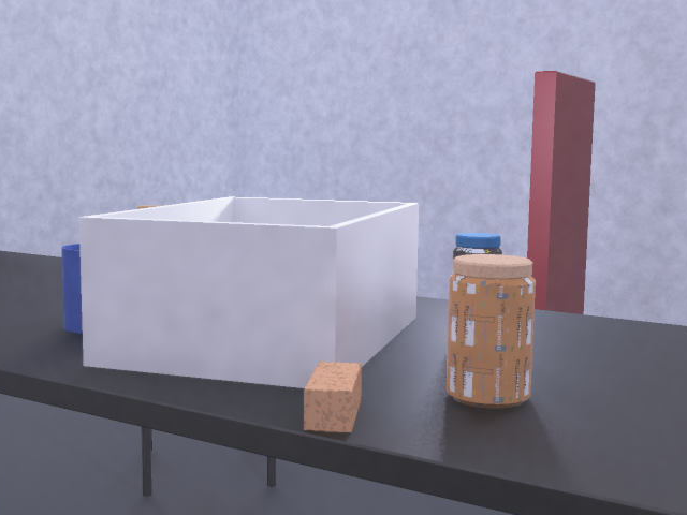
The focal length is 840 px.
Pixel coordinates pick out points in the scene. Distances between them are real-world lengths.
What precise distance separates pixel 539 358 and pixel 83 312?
0.537m

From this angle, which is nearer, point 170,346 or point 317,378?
point 317,378

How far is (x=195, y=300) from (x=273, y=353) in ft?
0.336

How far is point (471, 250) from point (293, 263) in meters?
0.280

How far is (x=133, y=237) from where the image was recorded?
92.1cm

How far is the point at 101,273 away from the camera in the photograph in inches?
36.95

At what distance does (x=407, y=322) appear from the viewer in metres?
1.197

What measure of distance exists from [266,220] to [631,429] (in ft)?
2.234

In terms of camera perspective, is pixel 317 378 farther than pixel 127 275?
No

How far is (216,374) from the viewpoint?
0.912 meters

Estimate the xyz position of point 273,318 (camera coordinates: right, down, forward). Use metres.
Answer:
(-0.074, 0.063, 0.884)

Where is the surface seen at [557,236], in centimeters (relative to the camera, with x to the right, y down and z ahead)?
(55.4, -5.4, 218.7)

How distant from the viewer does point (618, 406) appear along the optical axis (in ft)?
2.747

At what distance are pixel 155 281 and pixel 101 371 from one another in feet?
0.395

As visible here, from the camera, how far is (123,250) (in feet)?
3.040

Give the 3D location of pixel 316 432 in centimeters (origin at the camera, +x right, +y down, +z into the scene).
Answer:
(-2.4, 15.5, 74.8)

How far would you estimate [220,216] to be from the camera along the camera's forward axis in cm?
126.2

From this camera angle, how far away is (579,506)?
2.061 ft

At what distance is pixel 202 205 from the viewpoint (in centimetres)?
120.2

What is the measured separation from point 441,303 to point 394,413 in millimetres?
582
